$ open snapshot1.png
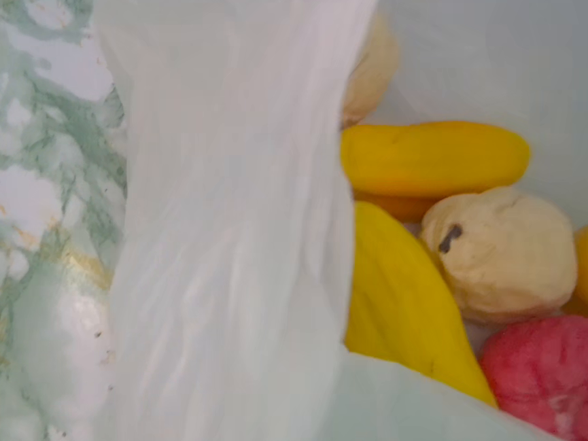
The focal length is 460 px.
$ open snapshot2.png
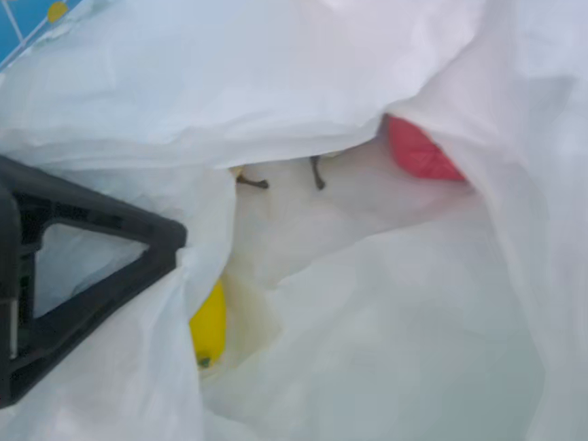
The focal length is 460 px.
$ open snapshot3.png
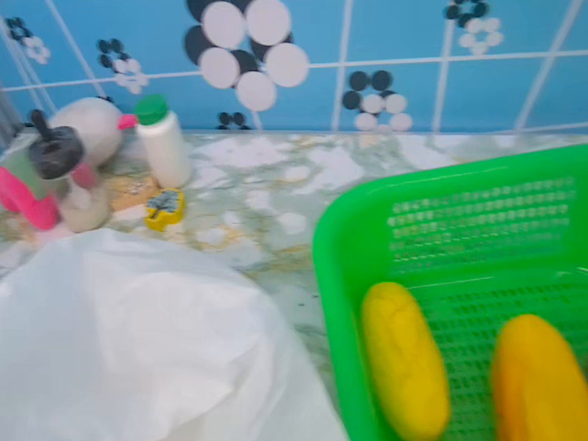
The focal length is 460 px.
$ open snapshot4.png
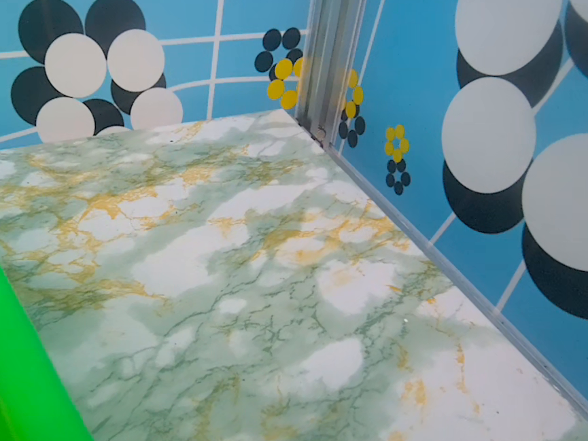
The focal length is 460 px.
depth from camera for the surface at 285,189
The surface at 285,189 sits about 392 millimetres away.
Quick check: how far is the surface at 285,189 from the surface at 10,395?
Close to 299 millimetres.
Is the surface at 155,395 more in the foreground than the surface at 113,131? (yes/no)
Yes
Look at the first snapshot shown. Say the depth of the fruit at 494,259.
The depth is 246 millimetres.
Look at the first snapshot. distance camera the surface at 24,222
Approximately 224 millimetres.
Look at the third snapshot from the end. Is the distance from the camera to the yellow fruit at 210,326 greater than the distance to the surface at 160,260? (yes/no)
Yes
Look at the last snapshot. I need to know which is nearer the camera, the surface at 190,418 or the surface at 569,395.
I'd say the surface at 190,418.
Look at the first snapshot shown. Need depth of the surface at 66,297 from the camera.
It's about 217 millimetres away.
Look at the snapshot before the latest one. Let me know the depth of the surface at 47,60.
I'd estimate 637 millimetres.
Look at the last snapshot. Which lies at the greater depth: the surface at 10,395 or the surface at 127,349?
the surface at 127,349
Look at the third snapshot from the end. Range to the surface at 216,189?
Roughly 162 millimetres from the viewpoint.
